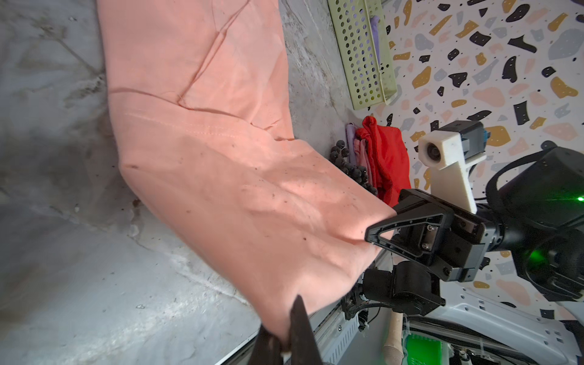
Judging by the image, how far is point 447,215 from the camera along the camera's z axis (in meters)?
0.21

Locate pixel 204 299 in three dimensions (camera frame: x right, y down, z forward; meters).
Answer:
(-0.082, 0.098, 0.200)

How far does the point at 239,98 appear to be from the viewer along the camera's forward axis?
0.777 ft

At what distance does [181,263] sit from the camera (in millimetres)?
186

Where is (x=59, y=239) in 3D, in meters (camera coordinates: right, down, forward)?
(-0.147, 0.029, 0.131)

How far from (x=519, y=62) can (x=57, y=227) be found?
90.0 cm

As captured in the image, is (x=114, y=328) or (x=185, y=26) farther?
(x=185, y=26)

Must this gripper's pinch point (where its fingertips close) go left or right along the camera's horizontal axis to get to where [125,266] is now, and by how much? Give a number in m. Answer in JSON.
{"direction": "left", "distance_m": 0.123}

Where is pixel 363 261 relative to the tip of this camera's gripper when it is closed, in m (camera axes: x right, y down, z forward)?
(0.075, 0.014, 0.106)

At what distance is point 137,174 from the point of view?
13.2 cm

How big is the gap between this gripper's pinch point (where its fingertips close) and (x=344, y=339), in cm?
39.8

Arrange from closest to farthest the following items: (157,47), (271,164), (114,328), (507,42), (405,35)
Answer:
(114,328), (157,47), (271,164), (507,42), (405,35)

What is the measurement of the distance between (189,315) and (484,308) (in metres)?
0.49

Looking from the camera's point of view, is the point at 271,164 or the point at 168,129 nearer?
the point at 168,129

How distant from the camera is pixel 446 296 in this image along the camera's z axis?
1.233 feet

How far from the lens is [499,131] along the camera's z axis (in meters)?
0.56

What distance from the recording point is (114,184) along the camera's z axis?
0.507 feet

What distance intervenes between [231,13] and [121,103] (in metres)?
0.18

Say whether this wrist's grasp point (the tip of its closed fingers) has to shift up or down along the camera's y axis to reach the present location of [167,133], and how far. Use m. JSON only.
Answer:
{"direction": "up", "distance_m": 0.095}

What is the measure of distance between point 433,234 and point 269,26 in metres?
0.33

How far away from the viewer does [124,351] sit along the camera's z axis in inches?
5.93

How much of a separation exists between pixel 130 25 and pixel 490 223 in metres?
0.36

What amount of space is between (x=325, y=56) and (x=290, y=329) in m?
0.52

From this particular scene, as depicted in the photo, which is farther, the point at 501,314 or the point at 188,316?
the point at 501,314

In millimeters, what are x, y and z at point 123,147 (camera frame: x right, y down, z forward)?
(-113, -28, 140)

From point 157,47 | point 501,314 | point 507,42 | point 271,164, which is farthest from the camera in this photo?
point 507,42

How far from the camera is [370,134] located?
1.598ft
